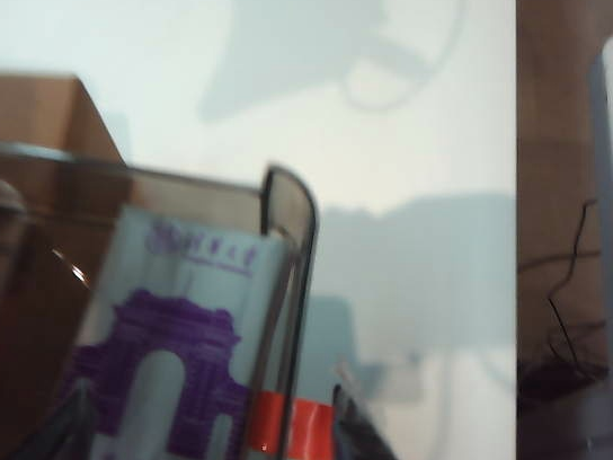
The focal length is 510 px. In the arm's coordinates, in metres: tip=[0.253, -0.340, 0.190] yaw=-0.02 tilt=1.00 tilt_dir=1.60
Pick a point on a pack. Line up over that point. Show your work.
Pack: at (175, 357)
Where the gripper would land: (234, 424)
Offset right in the image ≈ -0.015 m
Offset up in the image ≈ 0.016 m
Image right, in the arm's axes = (cos(yaw), sin(yaw)) = (cos(-0.02), sin(-0.02)) = (1.000, -0.020)
Image up, in the arm's axes = (-sin(yaw), cos(yaw)) = (0.020, 1.000)
Move = offset right · image right + offset up · image up = -0.015 · (1.000, -0.020) + 0.016 · (0.020, 1.000) = (-0.015, 0.016) m
New position = tip + move = (0.253, -0.340) + (-0.015, 0.016) = (0.238, -0.324) m
Distance to move = √((-0.015)² + 0.016²) = 0.022 m
Lined up before the move (within 0.02 m)? 0.022 ≥ 0.02, so no
